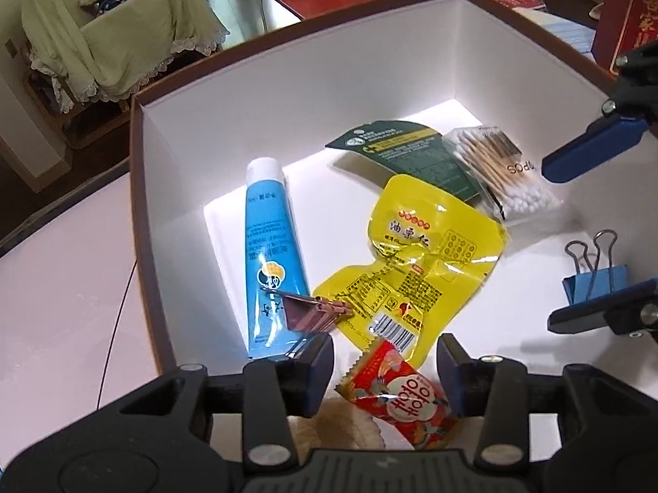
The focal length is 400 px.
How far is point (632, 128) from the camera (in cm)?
14.4
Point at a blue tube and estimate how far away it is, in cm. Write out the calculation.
Location: (274, 247)
Endpoints: (244, 258), (301, 256)
Apparent span = sqrt((301 - 244)^2 + (258 - 256)^2) = 57 px
True span: about 3.8 cm
Distance = focal length * true span / apparent span = 400 * 3.8 / 57 = 26.7 cm
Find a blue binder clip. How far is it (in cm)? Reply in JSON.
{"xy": [596, 279], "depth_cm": 22.6}
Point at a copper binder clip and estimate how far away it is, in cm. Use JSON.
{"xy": [314, 314], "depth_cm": 20.6}
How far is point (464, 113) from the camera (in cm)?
33.0
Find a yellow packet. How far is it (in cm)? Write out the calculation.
Location: (420, 258)
Endpoints: (357, 349), (458, 199)
Apparent span = sqrt((458 - 357)^2 + (349 - 199)^2) = 181 px
True span: about 10.7 cm
Distance = focal length * true span / apparent span = 400 * 10.7 / 181 = 23.6 cm
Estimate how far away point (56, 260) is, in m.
0.29
